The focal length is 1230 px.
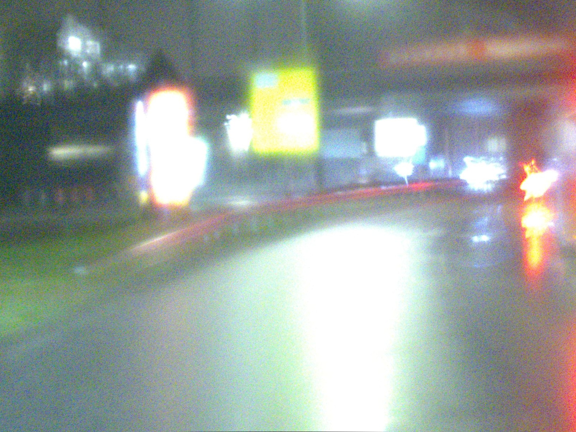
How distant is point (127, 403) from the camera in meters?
8.39

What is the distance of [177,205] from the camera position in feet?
124

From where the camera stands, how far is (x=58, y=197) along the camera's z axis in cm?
6760

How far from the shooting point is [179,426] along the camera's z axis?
7615mm

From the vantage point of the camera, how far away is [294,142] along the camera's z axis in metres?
46.1

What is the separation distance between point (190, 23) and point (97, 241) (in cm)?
2030

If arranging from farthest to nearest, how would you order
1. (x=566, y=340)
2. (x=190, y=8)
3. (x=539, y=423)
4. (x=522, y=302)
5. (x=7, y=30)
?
1. (x=190, y=8)
2. (x=7, y=30)
3. (x=522, y=302)
4. (x=566, y=340)
5. (x=539, y=423)

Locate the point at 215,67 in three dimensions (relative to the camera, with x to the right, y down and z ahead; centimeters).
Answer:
(-274, -552, 4625)

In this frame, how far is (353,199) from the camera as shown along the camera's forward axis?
46.0 m

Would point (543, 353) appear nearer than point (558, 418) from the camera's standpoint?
No

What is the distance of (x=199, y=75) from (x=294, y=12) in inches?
166

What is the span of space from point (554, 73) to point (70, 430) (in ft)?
184

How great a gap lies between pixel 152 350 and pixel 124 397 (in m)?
2.23

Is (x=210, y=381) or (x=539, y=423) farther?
(x=210, y=381)

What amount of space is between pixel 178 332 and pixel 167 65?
85.6 feet

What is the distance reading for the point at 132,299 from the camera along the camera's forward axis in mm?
15238

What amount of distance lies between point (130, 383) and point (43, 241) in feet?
58.4

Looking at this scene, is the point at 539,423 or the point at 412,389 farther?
the point at 412,389

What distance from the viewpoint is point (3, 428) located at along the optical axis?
7.52m

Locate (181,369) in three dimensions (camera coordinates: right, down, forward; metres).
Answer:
(-0.86, 1.23, 9.97)

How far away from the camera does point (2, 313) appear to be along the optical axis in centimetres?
1249

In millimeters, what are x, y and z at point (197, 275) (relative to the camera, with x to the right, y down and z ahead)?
(-1398, 908, 18941)

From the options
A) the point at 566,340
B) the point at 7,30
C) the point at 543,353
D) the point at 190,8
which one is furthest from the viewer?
the point at 190,8
